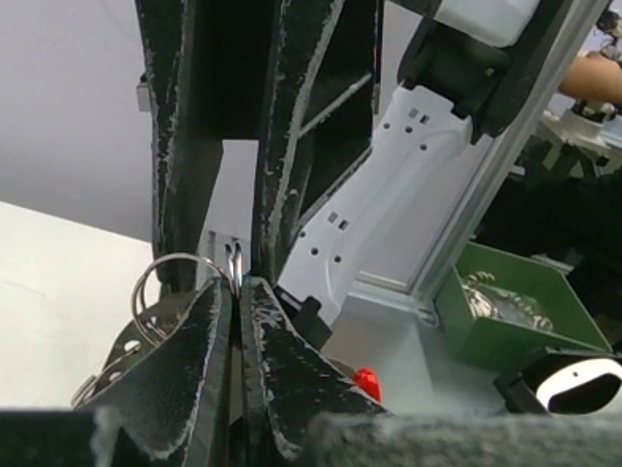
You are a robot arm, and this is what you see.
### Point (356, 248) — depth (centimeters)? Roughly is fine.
54 cm

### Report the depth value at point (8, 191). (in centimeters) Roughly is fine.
80 cm

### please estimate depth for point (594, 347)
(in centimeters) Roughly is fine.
83 cm

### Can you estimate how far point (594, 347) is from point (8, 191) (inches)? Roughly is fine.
28 in

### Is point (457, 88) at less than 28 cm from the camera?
nope

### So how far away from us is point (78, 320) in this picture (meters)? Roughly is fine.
0.63 m

